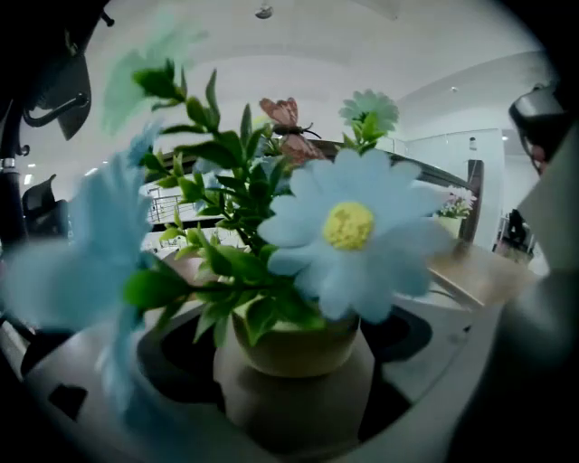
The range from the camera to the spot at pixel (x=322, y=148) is 366mm.
